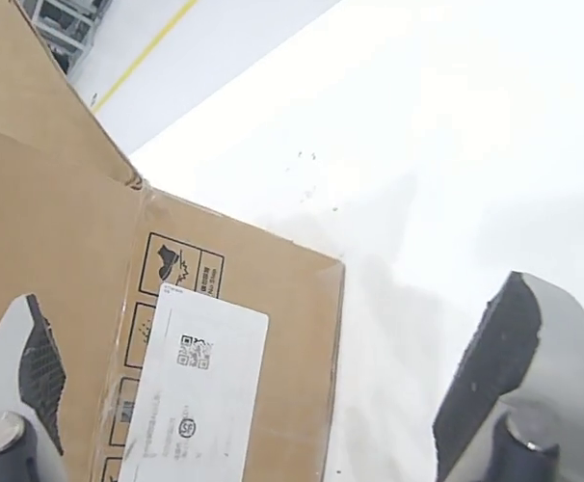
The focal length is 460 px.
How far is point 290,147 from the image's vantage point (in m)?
0.434

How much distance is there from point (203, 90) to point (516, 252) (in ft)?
7.093

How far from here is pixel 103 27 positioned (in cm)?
441.3

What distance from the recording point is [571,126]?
0.243 meters

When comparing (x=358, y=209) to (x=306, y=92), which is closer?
(x=358, y=209)

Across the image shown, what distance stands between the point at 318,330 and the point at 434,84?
18.4 cm

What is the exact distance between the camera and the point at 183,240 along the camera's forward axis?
10.48 inches

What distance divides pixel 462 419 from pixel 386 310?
0.209 m

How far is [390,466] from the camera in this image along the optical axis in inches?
10.24

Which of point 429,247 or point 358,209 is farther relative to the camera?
point 358,209

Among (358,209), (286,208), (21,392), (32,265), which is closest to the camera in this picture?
(21,392)

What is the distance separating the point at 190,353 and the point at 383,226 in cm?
15.4

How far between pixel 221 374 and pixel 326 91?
0.268 metres

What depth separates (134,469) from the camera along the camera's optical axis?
0.223 m

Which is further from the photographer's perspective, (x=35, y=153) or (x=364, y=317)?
(x=364, y=317)

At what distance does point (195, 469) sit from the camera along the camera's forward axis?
0.794 ft

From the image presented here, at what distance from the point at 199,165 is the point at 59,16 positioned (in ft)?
16.582

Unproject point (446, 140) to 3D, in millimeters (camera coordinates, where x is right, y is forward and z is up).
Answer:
(96, 302, 63)

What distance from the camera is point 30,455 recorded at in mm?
71

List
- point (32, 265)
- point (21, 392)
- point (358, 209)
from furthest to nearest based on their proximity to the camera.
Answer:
point (358, 209) > point (32, 265) > point (21, 392)

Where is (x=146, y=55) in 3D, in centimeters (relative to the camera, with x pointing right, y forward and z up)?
(-96.8, 306.7, 121.3)

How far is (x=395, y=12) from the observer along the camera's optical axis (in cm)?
37.5

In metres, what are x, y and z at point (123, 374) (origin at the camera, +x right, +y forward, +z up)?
(-0.088, 0.230, -0.069)
